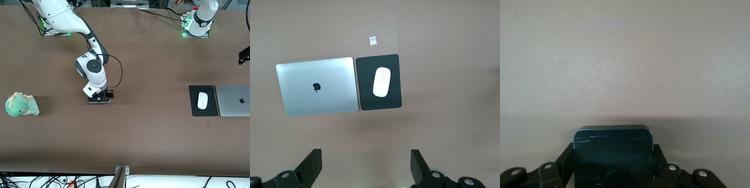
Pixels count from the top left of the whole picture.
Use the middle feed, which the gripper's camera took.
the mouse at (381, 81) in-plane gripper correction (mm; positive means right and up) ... (+31, +79)
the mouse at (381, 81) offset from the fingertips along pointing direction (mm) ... 430
